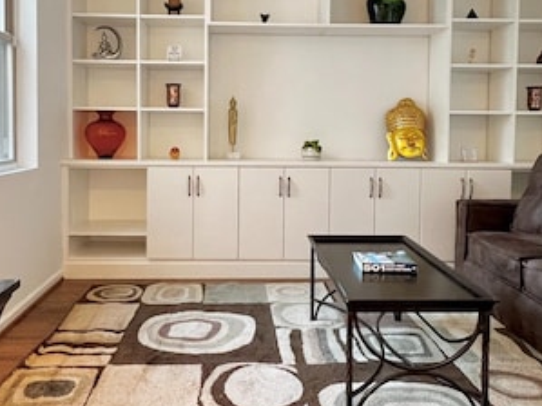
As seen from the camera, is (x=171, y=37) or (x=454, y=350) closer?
(x=454, y=350)

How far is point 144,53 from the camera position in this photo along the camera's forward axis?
3.76 m

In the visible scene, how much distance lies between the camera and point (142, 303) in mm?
3192

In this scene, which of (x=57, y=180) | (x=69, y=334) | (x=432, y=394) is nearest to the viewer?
(x=432, y=394)

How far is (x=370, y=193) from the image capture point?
3.73 meters

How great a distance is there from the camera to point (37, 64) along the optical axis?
3048 mm

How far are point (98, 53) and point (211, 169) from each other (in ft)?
4.12

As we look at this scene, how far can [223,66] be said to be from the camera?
12.9 feet

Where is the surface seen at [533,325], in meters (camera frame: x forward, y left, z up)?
(2.54, -1.22, -0.56)

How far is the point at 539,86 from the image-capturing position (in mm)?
4074

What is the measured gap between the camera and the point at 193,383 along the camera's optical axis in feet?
7.26

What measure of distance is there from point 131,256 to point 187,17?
69.3 inches

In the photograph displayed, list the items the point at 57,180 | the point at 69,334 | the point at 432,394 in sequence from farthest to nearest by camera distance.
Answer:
the point at 57,180 > the point at 69,334 > the point at 432,394

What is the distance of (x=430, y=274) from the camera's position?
224 cm

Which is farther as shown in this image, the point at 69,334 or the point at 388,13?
the point at 388,13

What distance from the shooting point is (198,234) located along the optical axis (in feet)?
12.1

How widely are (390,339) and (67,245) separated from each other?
2.32 metres

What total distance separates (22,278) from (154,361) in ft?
3.64

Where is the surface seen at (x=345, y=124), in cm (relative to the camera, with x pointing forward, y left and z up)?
(407, -58, 64)

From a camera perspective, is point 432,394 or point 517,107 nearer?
point 432,394

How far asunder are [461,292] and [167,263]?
223 cm

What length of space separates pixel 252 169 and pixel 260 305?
968 millimetres

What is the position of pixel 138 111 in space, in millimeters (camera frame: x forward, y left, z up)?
(3631, 959, 669)
